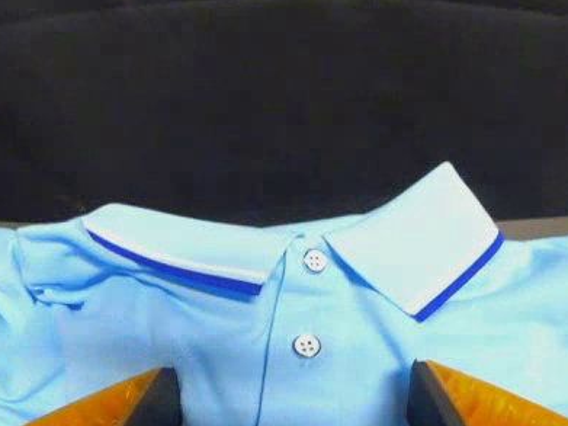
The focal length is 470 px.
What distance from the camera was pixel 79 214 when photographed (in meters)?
0.739

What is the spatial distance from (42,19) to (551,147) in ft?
2.696

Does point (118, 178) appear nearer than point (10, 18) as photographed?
No

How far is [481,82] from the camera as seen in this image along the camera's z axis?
2.049 ft

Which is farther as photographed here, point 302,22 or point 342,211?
point 342,211

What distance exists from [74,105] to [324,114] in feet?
1.192

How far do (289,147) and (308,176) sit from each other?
65 mm

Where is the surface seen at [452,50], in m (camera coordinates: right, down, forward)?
(0.238, -0.259, 0.592)

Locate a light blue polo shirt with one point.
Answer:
(301, 364)

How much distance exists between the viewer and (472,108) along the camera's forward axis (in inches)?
25.68

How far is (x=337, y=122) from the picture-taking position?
0.662 metres

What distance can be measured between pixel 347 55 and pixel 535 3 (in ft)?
0.979

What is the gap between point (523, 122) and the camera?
0.667 meters

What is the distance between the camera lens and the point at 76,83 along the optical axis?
0.587 m

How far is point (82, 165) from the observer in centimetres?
67.7

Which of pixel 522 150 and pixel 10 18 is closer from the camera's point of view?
pixel 10 18

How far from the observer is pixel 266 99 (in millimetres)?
632

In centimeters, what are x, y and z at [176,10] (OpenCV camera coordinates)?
(-14.1, -29.3, 53.6)
